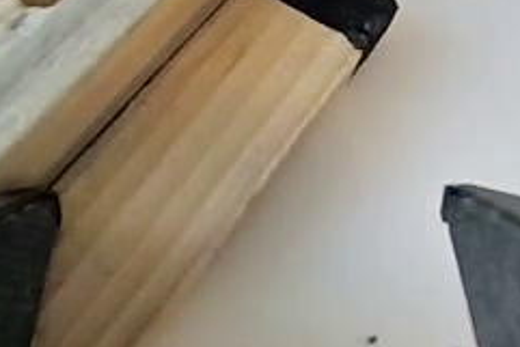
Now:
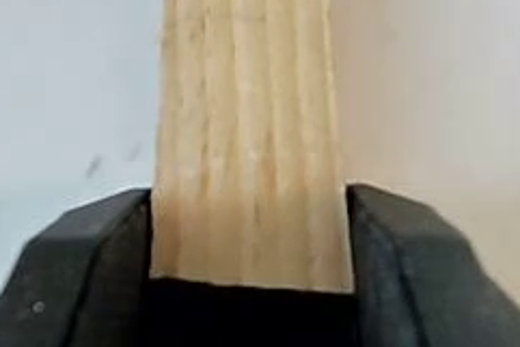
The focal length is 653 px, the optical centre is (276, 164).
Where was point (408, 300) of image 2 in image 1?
on the gripper
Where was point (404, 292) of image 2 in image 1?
on the gripper
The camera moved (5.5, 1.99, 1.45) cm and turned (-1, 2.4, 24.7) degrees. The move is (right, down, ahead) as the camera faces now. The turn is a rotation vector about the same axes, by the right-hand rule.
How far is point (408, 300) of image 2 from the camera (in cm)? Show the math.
Match in image 1: it moves with the camera, so can't triangulate
Depth by eye ≈ 6.6 cm
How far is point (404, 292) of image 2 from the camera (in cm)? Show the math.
Match in image 1: it moves with the camera, so can't triangulate
Depth by eye ≈ 6.7 cm
